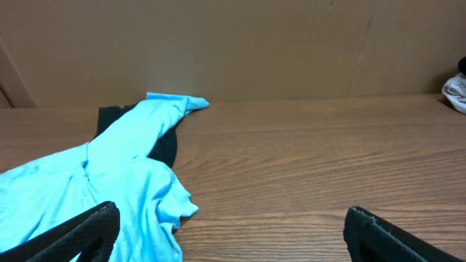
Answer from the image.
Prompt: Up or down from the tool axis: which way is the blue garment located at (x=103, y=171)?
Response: down

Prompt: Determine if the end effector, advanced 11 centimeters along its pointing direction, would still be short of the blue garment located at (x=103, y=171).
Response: yes

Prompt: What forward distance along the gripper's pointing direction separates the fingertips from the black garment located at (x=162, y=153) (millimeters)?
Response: around 269 millimeters

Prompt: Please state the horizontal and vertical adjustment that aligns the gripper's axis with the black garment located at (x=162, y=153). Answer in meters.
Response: left 0.119 meters, down 0.136 meters

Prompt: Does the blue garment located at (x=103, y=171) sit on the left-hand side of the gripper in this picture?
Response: yes

